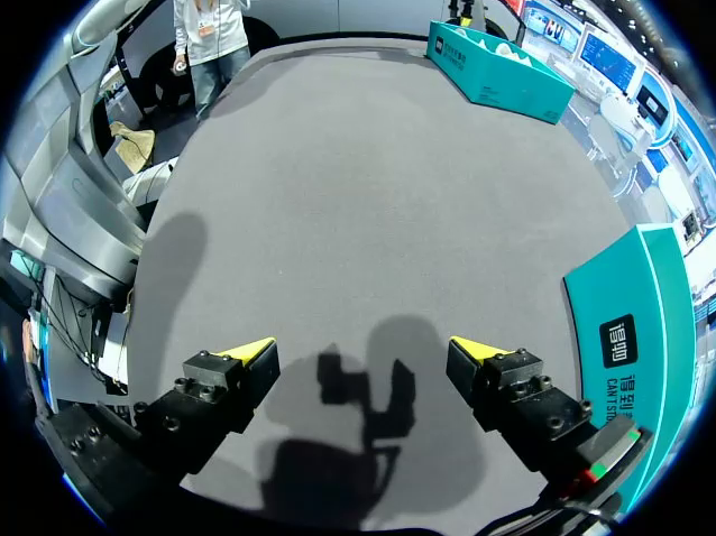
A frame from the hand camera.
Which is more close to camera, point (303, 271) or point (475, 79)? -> point (303, 271)
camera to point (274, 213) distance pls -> approx. 27.4 centimeters
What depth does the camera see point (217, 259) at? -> approx. 25.2 centimeters
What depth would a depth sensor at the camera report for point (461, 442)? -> approx. 17.2 centimeters
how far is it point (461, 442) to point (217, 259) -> approx. 33.7 centimeters
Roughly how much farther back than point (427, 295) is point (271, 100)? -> approx. 16.0 centimeters
